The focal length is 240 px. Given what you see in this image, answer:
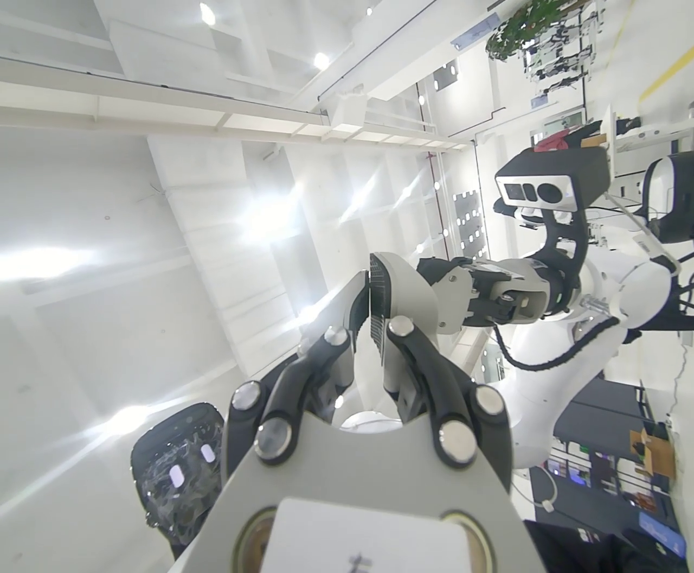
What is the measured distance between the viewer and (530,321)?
0.623 ft

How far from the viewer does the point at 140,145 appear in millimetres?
3585

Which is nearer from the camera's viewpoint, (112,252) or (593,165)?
(593,165)

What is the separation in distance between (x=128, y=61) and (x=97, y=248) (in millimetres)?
2399

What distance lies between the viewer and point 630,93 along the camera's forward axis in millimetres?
3191

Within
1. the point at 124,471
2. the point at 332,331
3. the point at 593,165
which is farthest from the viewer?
the point at 124,471

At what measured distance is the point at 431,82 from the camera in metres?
6.608

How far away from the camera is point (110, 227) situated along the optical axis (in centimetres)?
335.0

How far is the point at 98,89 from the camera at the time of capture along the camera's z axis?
102.38 inches

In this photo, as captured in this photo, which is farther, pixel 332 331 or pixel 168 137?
pixel 168 137

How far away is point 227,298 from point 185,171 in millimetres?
2135

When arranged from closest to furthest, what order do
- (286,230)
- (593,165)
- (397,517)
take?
1. (397,517)
2. (593,165)
3. (286,230)

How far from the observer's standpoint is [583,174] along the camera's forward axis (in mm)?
146

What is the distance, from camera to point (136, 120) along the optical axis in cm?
331.5

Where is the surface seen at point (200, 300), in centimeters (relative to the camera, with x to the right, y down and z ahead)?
(-269.9, 52.9, 387.9)

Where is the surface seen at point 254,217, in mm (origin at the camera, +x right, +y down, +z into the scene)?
(-2102, -939, 4461)

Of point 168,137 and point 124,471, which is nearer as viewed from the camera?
point 124,471

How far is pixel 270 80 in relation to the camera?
13.610 ft

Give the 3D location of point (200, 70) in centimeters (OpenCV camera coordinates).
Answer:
(-242.9, -287.2, 351.6)

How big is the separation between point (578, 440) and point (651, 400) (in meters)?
1.023

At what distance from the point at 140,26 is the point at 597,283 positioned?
16.821 ft

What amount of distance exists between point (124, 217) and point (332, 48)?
15.385 feet

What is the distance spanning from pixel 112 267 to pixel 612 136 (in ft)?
18.933
